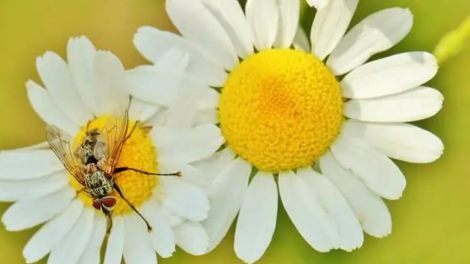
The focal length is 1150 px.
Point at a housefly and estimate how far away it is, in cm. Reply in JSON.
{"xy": [98, 162], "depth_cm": 8.2}
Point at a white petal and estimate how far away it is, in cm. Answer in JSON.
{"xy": [389, 75], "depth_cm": 8.2}
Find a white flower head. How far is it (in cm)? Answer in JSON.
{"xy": [68, 197], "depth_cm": 8.6}
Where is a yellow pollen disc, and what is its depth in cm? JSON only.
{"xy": [281, 110], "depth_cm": 8.0}
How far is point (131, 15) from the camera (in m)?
0.093
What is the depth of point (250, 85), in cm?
8.1
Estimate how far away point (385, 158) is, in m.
0.083
